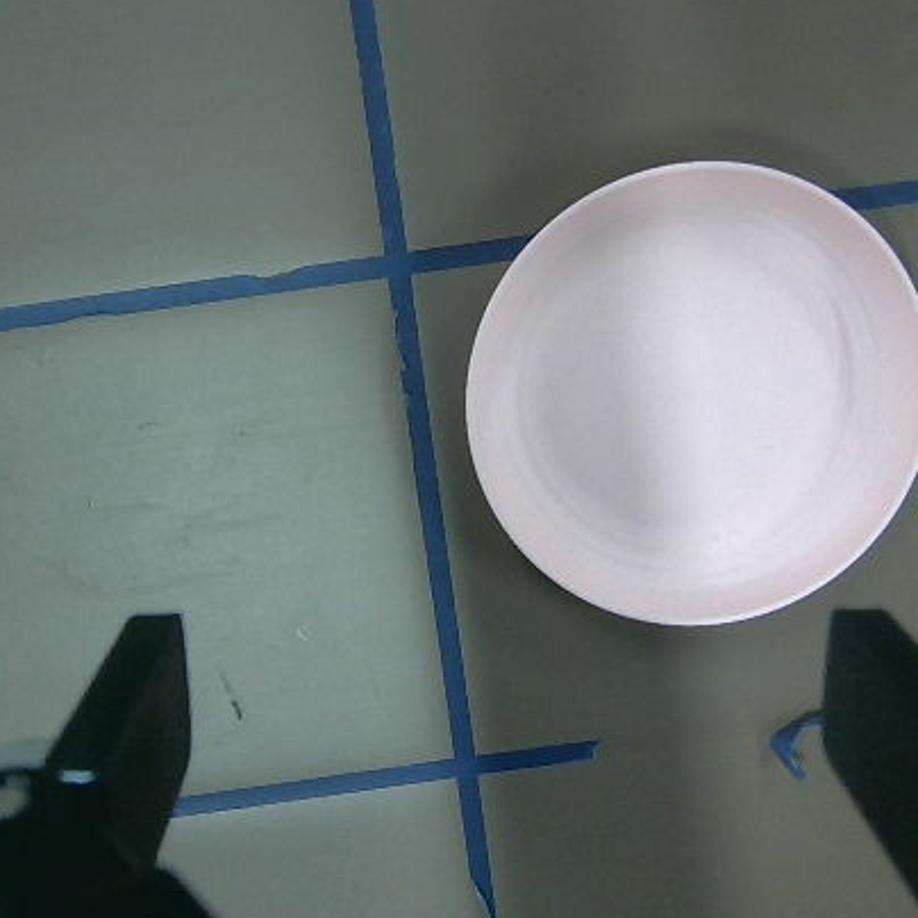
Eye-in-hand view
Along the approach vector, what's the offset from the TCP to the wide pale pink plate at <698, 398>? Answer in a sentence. The approach-axis offset between the TCP and the wide pale pink plate at <698, 398> is 12.3 in.
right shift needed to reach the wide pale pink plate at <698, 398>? yep
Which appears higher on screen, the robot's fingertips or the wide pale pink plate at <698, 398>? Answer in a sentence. In the frame, the wide pale pink plate at <698, 398> appears higher than the robot's fingertips.
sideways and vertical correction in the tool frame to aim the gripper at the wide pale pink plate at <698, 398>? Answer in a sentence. In the end effector's frame, pointing the fingers straight at the wide pale pink plate at <698, 398> calls for a shift of 4.0 in to the right and 1.3 in down.
